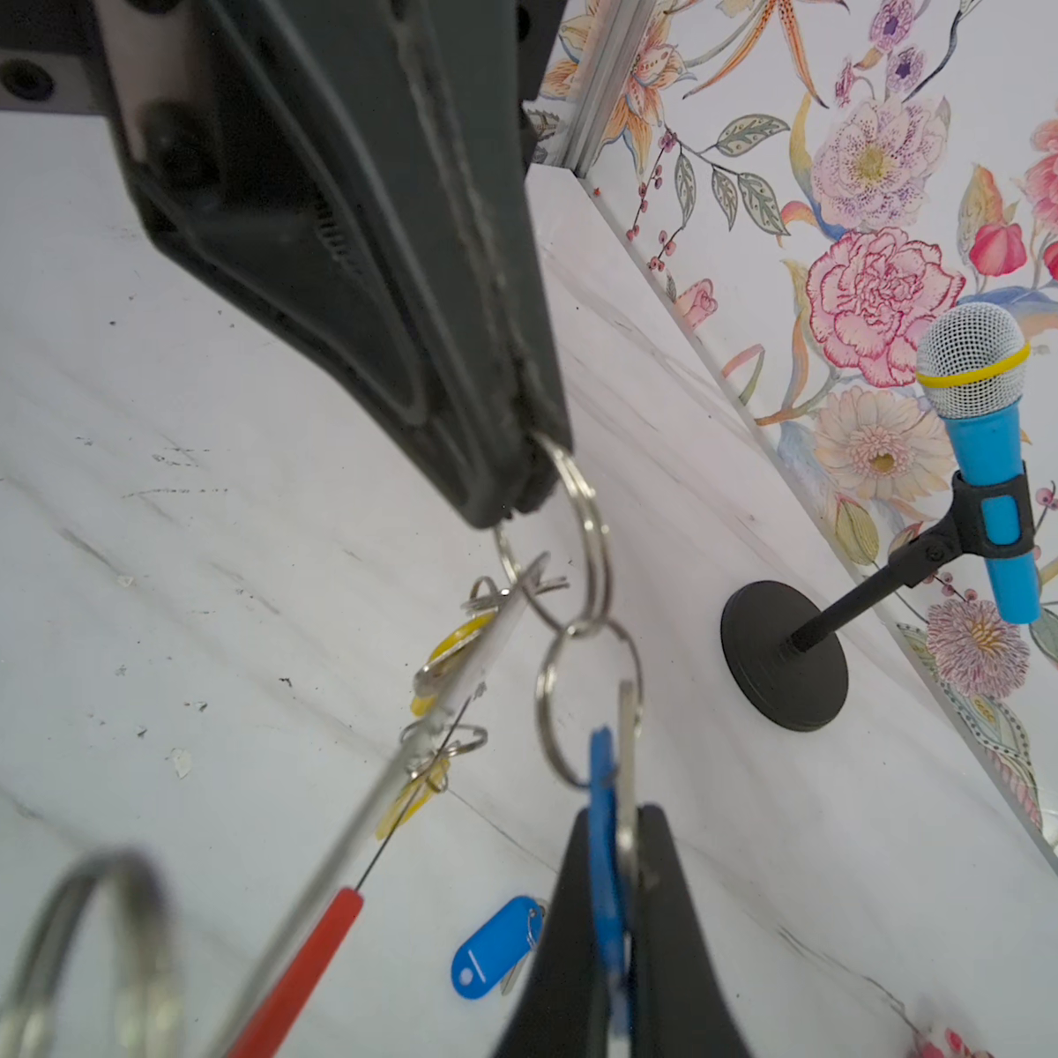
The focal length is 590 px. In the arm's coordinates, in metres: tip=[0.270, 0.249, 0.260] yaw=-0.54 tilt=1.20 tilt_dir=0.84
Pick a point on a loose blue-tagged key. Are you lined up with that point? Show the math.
Loose blue-tagged key: pixel (495, 935)
Where the gripper would land if it went straight down: (364, 960)
Offset right in the image ≈ 0.059 m
Offset up in the image ≈ 0.010 m
Image right, in the arm's axes = (cos(yaw), sin(yaw)) = (cos(-0.54), sin(-0.54)) = (0.858, -0.514)
Image up, in the arm's axes = (-sin(yaw), cos(yaw)) = (0.514, 0.858)
Move = offset right × image right + offset up × image up = 0.059 × (0.858, -0.514) + 0.010 × (0.514, 0.858) = (0.056, -0.022) m
New position = tip + move = (0.270, 0.249) + (0.056, -0.022) = (0.326, 0.227) m
Distance to move = √(0.056² + (-0.022)²) = 0.060 m
Lined up (within 0.02 m)? 0.060 ≥ 0.02, so no
